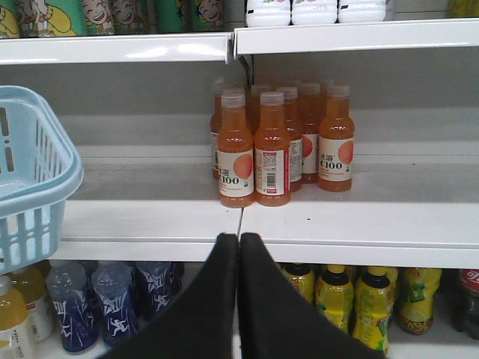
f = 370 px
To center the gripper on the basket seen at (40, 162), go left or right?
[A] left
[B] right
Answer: A
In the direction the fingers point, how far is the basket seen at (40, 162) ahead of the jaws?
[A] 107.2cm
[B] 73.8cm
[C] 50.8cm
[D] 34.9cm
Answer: D
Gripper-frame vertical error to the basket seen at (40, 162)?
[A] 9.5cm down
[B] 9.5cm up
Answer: A
